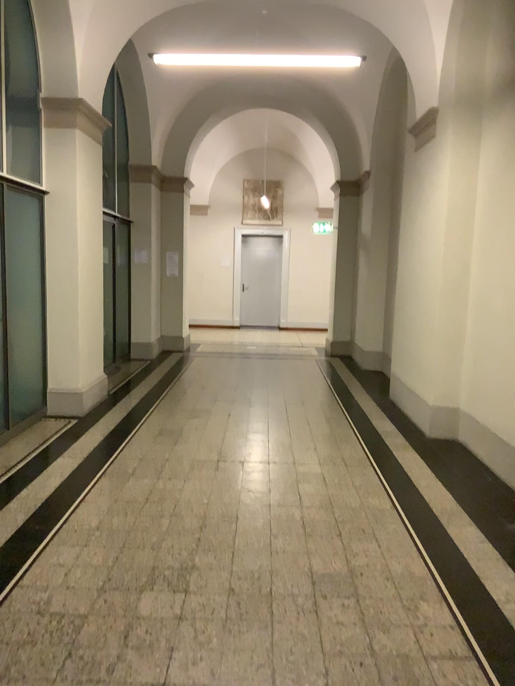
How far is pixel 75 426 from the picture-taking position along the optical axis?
4965 millimetres

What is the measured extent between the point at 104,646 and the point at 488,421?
11.3 ft

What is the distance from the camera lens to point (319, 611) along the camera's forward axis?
2.56m

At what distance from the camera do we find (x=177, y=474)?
4.12m

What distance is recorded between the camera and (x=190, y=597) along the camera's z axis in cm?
263

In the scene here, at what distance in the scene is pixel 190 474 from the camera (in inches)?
162

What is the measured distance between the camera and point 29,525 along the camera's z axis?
331cm

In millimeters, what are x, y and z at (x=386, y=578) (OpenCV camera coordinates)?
(643, 1206, 2842)

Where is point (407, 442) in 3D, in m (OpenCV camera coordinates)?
(1.30, 0.92, 4.93)

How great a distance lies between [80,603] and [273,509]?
4.46 feet

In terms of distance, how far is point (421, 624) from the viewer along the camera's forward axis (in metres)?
2.48

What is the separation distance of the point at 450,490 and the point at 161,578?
7.13ft

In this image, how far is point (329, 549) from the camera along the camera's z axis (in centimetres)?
311

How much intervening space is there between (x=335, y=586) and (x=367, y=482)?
1.40m

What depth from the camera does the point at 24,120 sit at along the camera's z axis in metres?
4.89

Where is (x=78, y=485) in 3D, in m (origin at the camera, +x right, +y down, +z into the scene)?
(-1.21, 1.01, 3.88)

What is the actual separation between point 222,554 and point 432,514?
1.39 m
